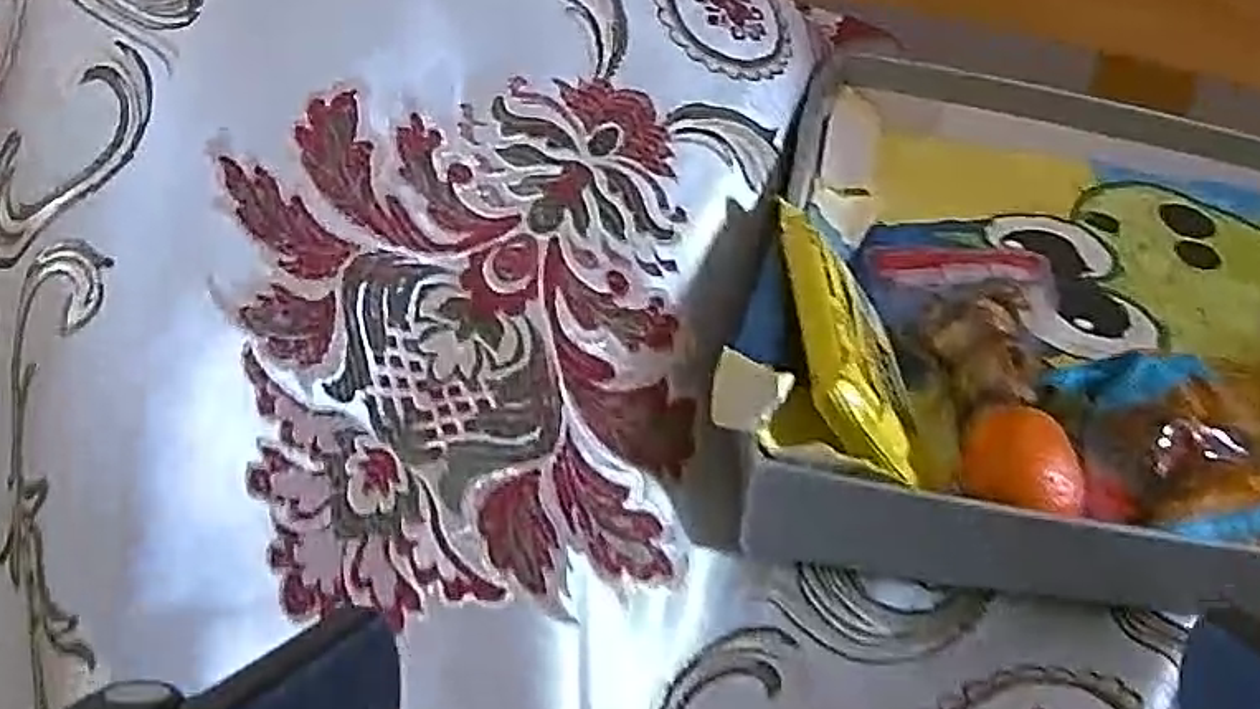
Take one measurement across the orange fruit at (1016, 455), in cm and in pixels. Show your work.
Physical size ≈ 3.3 cm
Edge pixels: (961, 443), (1084, 470)
Size in pixels = √((1084 - 961)² + (470 - 443)²) = 126 px
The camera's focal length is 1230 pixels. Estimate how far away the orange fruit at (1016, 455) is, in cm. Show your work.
Depth = focal length · physical size / size in pixels = 1230 · 3.3 / 126 = 32.2 cm
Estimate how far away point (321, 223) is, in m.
0.312
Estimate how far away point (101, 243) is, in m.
0.257
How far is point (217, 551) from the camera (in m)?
0.236
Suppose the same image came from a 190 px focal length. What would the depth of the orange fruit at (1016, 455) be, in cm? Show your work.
Depth = focal length · physical size / size in pixels = 190 · 3.3 / 126 = 5.0 cm
